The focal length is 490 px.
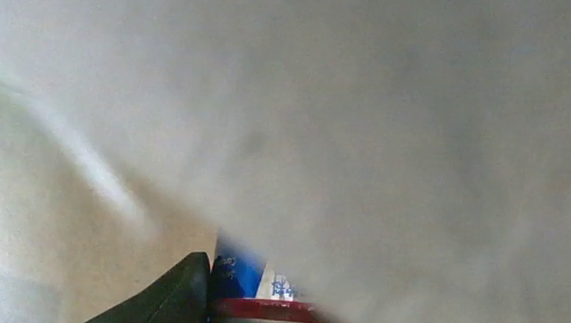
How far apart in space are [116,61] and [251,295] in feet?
0.319

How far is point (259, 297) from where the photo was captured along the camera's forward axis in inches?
5.11

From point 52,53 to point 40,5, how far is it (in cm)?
1.5

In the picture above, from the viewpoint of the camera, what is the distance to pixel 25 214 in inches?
7.07

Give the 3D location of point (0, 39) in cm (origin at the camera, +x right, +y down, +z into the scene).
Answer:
(-8.6, -3.7, 15.5)

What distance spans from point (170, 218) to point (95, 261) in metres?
0.035

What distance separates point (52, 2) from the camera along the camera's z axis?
15.9cm

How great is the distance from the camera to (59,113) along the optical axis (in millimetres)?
174

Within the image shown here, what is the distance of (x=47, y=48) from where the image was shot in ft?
0.537

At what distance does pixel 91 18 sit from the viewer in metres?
0.168

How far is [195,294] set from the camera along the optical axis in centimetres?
12.2

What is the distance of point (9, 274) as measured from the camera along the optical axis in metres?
0.184

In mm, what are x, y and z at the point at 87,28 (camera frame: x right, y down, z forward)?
(-65, -43, 168)

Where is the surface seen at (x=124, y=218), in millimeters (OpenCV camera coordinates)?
(-66, 24, 204)

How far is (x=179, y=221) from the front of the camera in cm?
21.9
